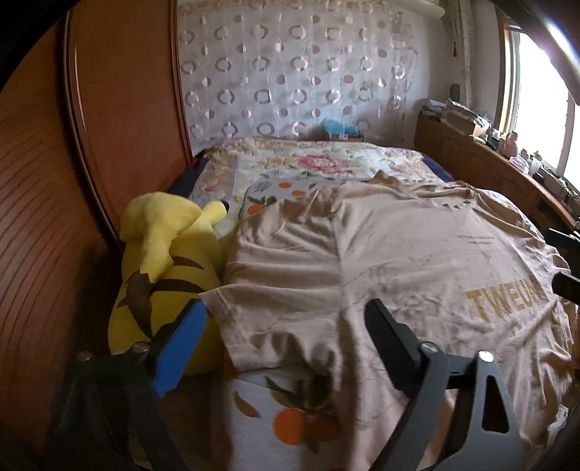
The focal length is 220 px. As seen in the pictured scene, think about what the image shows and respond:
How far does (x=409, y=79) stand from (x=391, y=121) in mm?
523

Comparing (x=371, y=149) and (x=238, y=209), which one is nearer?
(x=238, y=209)

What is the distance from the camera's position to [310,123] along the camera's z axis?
72.10 inches

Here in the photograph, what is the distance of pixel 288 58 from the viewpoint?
1.398m

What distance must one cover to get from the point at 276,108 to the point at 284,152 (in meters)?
0.865

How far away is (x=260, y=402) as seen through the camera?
12.3cm

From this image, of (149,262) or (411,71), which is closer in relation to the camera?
(149,262)

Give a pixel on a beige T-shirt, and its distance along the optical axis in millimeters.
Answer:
[380,254], 224 millimeters

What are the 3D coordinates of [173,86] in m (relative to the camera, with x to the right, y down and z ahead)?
(-0.526, -0.743, 0.770)

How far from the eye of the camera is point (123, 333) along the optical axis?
24.7 cm

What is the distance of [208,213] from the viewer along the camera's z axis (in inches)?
21.92

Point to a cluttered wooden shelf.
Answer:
[489, 151]

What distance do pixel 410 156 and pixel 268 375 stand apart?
1.528m

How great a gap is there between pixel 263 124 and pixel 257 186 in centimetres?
176.3

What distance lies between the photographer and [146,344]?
2.69 inches

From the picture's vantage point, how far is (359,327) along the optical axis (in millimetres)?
160

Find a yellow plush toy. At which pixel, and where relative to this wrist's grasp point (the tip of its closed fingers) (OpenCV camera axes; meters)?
[162, 268], offset (-0.185, 0.004, 0.175)

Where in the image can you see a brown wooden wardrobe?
(54,217)

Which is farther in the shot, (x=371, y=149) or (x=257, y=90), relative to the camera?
(x=257, y=90)

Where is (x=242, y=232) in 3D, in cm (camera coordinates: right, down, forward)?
(-4.9, -1.3, 25.7)

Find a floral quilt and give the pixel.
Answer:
[308,163]

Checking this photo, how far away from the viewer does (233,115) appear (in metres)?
1.716
